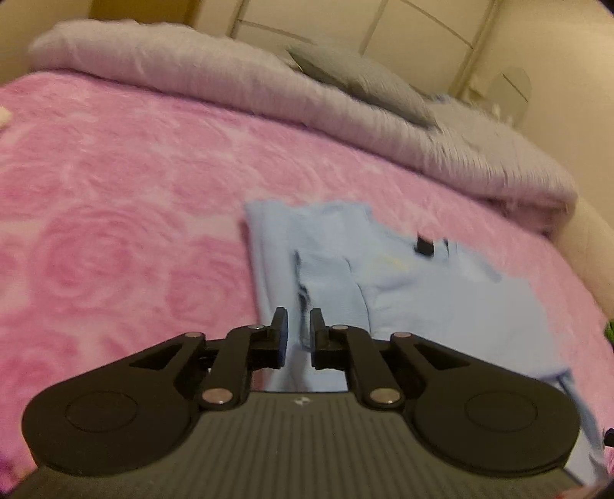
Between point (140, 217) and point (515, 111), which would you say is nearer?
point (140, 217)

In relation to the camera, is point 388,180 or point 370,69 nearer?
point 388,180

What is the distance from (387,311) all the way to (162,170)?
27.6 cm

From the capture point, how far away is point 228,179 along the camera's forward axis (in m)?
0.33

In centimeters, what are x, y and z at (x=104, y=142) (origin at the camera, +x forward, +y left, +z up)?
(29.4, 26.0, 13.8)

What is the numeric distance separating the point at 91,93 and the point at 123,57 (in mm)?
111

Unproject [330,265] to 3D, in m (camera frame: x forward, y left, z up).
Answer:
(0.223, -0.023, -0.015)

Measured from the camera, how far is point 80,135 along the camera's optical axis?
28.4 centimetres

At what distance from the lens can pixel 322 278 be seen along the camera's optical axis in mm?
209

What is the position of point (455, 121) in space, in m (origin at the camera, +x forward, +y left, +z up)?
(0.976, -0.638, 0.514)

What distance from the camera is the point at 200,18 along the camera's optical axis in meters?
1.32

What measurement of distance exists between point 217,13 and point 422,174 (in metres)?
1.69

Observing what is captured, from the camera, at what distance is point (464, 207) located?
2.090ft

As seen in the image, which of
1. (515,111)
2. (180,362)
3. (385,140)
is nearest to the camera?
(180,362)

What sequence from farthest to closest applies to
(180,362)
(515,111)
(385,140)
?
(515,111) → (385,140) → (180,362)

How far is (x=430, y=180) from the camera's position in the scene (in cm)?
67.5

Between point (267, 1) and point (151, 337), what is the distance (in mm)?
2016

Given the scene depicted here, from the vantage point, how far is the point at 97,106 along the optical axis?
365 millimetres

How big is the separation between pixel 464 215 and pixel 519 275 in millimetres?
194

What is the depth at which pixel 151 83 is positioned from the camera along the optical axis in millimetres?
469

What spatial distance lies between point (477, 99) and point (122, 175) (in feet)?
7.37

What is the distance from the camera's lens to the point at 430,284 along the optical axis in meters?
0.28

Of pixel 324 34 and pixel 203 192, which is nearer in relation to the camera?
pixel 203 192
